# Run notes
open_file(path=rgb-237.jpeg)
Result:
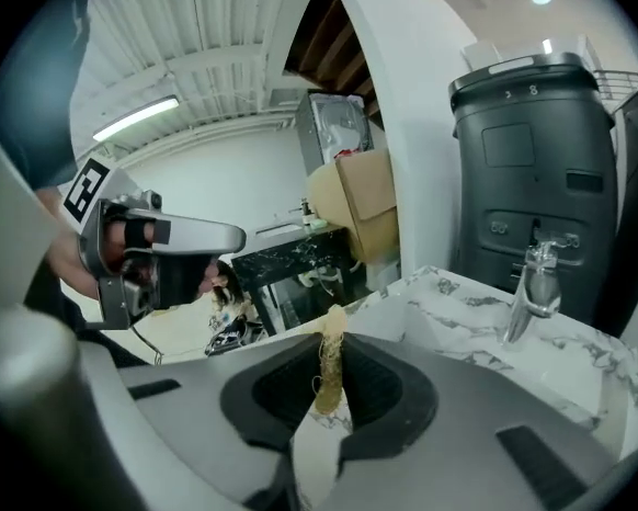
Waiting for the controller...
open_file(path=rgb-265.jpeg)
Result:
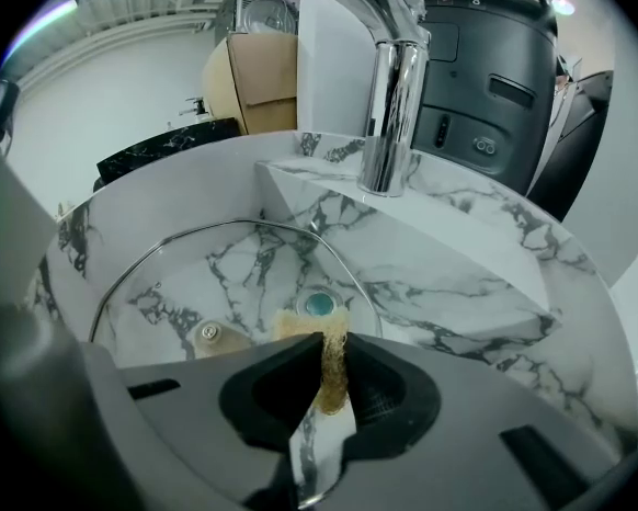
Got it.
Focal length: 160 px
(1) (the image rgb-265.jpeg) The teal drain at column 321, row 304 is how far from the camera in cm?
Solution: approximately 20.4 cm
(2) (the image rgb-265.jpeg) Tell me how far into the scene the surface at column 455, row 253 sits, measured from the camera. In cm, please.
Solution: approximately 9.1 cm
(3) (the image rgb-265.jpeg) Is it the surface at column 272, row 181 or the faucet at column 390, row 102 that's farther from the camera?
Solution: the surface at column 272, row 181
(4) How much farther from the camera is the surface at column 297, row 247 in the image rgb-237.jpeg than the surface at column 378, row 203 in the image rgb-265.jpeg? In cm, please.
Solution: 53.7 cm
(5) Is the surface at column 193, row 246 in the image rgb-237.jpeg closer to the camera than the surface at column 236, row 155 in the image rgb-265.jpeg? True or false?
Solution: true
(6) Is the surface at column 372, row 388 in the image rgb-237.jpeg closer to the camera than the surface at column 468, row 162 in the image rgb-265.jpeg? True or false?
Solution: true
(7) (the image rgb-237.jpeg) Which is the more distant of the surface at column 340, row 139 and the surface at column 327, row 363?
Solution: the surface at column 340, row 139
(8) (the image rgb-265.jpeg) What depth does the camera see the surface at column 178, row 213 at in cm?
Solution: approximately 19.4 cm
